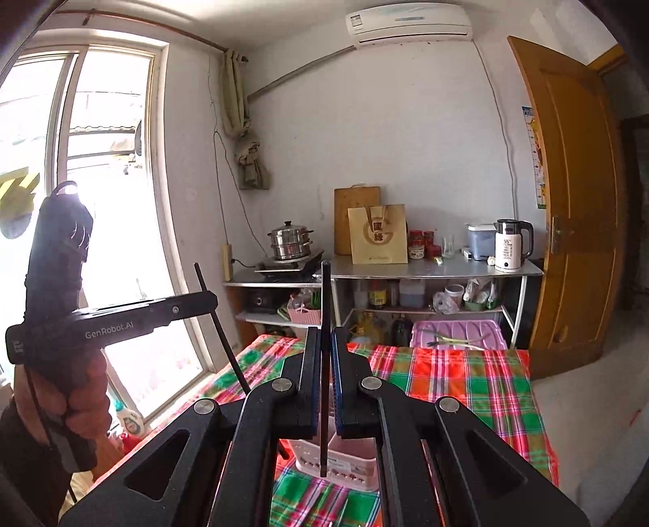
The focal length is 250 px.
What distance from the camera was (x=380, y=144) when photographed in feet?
4.643

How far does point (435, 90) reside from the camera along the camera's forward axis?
1152mm

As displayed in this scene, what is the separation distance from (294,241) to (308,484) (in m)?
1.320

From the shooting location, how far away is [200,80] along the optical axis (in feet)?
3.763

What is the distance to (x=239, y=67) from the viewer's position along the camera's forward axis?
1445 millimetres

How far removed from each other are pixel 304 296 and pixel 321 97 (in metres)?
1.355

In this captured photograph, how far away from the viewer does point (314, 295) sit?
143.2 centimetres

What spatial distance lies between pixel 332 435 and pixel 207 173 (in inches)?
61.47

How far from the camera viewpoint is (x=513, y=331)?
1035 millimetres

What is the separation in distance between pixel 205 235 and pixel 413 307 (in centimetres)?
137.3

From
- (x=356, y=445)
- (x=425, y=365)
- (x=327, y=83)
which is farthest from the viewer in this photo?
(x=327, y=83)

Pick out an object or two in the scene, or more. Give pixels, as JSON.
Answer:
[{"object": "bright window", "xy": [81, 182]}]

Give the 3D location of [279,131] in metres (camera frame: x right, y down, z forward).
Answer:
(-0.315, -1.036, 1.608)

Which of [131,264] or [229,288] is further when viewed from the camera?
[131,264]

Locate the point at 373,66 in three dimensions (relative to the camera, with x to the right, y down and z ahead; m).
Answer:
(0.345, -1.383, 1.229)

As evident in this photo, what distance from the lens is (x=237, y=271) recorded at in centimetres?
165.6

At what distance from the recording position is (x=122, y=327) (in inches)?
3.97

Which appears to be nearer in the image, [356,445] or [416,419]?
[416,419]
